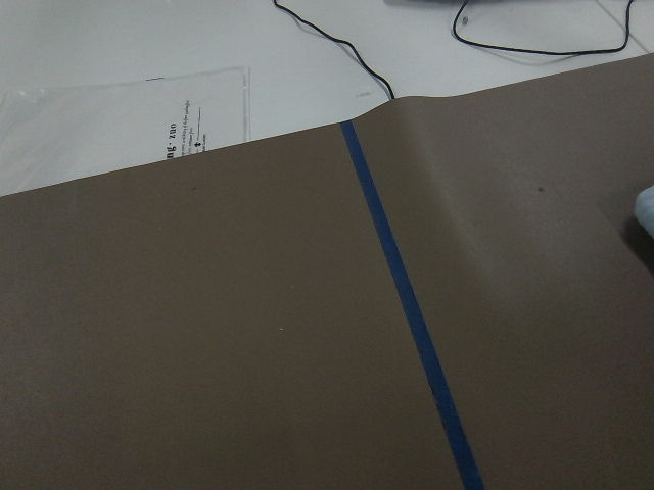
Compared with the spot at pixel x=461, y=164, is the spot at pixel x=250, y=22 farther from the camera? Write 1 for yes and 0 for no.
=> 1
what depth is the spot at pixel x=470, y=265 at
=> 32.1 centimetres.
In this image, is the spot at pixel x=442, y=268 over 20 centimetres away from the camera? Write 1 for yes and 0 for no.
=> 1
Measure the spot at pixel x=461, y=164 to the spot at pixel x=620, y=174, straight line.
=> 11.6 centimetres.
